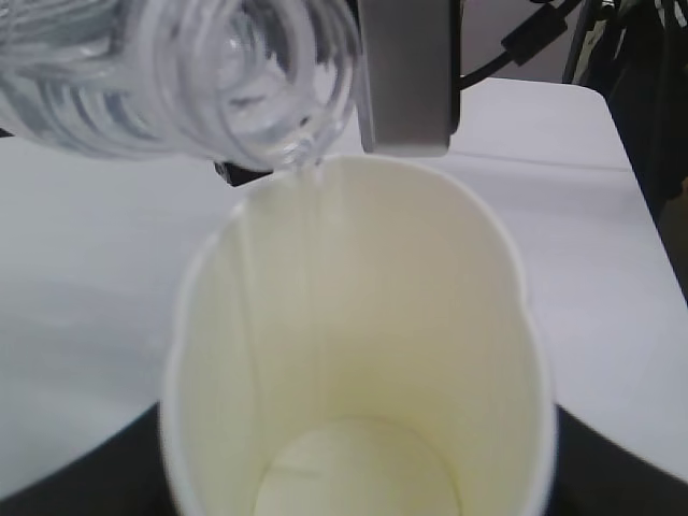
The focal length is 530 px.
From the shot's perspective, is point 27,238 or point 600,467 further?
point 27,238

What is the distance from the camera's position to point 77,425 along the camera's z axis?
0.723ft

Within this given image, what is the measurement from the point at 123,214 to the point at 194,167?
0.227 feet

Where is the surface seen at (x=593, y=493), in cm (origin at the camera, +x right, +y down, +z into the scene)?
(3.0, 3.0, 6.4)

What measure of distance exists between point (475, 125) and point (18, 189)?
1.152ft

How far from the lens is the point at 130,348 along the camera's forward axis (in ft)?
0.832

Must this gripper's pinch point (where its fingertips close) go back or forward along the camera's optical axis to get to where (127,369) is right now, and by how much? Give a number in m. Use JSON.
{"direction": "forward", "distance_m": 0.123}

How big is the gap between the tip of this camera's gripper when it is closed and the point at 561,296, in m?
0.202

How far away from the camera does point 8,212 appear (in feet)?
1.118

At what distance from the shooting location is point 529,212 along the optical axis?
35.0 centimetres

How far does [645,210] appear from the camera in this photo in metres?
0.355

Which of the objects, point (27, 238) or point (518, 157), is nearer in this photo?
point (27, 238)

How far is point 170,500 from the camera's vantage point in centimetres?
6.7

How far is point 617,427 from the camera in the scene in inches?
8.81

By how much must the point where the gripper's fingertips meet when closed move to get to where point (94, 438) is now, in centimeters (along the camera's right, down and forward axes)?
(-10.3, 4.8, 9.5)

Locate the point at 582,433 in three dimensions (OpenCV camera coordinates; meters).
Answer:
(0.036, 0.029, 0.080)

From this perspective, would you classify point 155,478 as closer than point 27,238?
Yes

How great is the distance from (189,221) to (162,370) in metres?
0.117

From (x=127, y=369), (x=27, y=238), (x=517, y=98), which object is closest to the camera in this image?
(x=127, y=369)

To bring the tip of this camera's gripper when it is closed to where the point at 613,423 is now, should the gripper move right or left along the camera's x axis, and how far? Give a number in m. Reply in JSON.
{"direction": "right", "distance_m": 0.111}

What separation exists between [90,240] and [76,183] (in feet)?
0.233

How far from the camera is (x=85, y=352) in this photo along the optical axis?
0.827 ft

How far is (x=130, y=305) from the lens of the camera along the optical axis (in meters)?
0.276

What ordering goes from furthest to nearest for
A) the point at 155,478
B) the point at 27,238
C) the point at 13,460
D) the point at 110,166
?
the point at 110,166, the point at 27,238, the point at 13,460, the point at 155,478

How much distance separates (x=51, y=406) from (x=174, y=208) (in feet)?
0.497

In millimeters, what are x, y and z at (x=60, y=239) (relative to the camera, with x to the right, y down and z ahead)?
(-170, -1, 319)

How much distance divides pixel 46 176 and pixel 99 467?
0.359 metres
